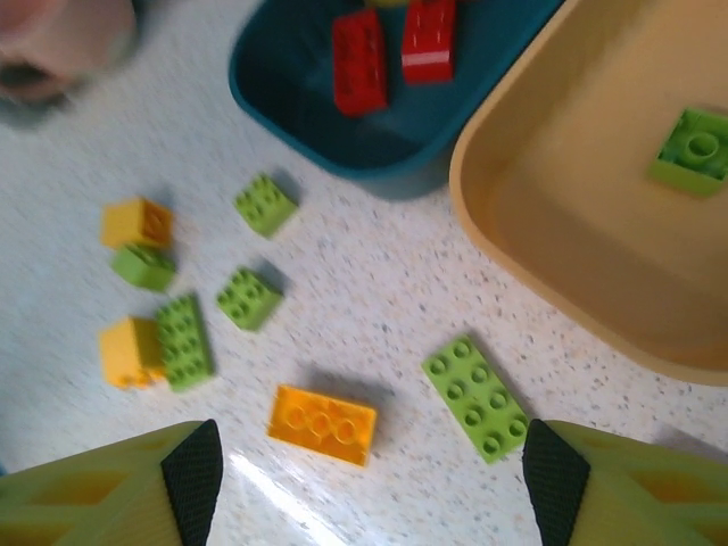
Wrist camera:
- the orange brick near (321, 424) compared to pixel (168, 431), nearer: Pixel (168, 431)
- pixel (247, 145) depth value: 34 centimeters
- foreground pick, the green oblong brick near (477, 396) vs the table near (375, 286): The green oblong brick
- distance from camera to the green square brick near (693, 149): 22 centimeters
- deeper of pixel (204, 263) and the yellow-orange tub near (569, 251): Pixel (204, 263)
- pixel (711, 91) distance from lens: 24 centimeters
